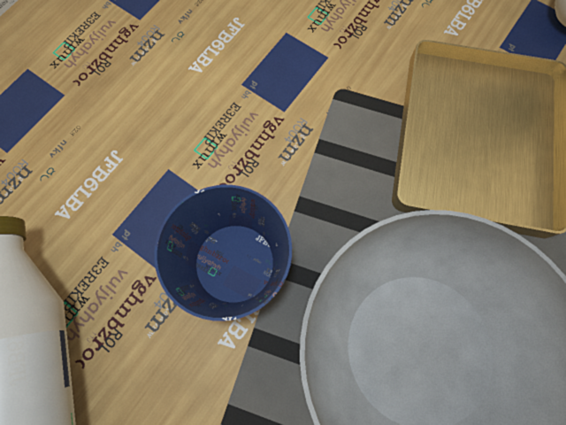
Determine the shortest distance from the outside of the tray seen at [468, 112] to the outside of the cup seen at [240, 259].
Approx. 10.1 cm.
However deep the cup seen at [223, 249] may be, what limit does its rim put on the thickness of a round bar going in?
Approx. 8.4 cm.
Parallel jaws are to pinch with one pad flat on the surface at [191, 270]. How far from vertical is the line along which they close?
Approx. 78 deg.
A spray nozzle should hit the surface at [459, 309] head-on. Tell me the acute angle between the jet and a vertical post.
Approx. 0 deg.
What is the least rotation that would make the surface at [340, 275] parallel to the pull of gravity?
Approx. 34 deg.
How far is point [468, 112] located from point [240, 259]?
Approx. 23.6 cm.
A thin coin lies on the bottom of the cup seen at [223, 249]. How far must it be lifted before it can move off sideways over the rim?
Approx. 5.7 cm.
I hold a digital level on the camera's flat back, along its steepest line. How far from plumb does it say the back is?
Approx. 74 deg.
